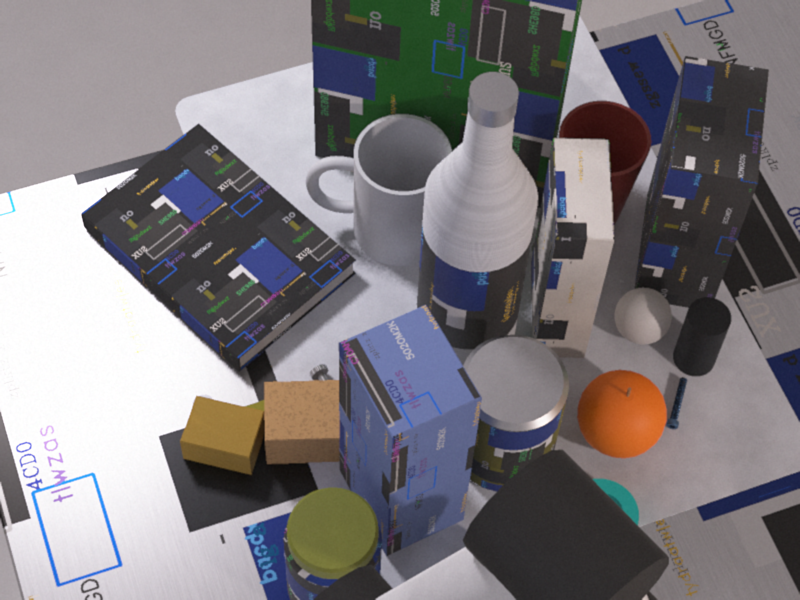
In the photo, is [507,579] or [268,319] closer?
[507,579]

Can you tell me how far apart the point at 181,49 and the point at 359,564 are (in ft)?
4.174

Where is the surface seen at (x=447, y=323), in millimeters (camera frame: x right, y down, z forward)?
(34, 17, 1231)

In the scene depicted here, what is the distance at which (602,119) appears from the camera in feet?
4.316

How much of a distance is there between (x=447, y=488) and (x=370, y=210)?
23.5cm

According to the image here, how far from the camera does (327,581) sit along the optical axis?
3.656 feet

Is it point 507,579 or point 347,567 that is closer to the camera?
point 507,579

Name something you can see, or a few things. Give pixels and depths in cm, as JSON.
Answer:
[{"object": "ball", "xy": [643, 316], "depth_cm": 127.5}]

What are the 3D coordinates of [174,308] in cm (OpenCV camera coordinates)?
(-17.1, 0.6, 130.6)

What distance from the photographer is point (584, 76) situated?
4.709 ft

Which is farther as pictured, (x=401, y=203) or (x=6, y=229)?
(x=6, y=229)

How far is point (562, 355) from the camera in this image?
4.257 feet

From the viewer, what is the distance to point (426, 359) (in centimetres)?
107.5

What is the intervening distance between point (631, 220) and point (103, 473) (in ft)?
1.500

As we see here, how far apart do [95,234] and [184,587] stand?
0.977 ft

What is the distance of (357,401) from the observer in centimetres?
109.9

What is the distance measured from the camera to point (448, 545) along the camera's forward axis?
122.2 centimetres

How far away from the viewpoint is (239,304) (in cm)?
129.3
